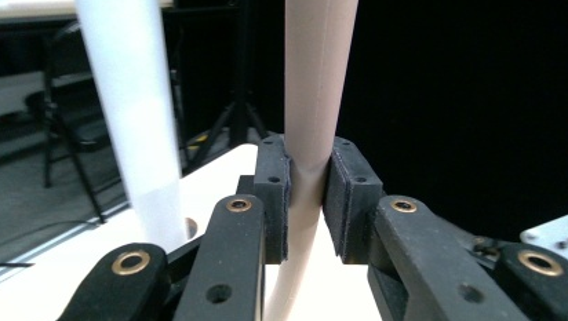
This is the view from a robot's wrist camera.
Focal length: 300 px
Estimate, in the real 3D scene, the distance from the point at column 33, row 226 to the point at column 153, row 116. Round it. Around 55 inches, point to point.
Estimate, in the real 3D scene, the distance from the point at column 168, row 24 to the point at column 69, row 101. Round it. Around 17 inches, point to point.
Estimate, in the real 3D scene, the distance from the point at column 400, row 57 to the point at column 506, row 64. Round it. Around 12 inches, point to point.
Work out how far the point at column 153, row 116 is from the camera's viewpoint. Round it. Roughly 4 inches.
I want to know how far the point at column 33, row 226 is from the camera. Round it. The point at column 33, row 226 sits about 44 inches away.
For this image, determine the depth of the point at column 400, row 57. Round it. The depth is 41 inches.
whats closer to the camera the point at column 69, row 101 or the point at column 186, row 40 The point at column 69, row 101 is nearer the lens.
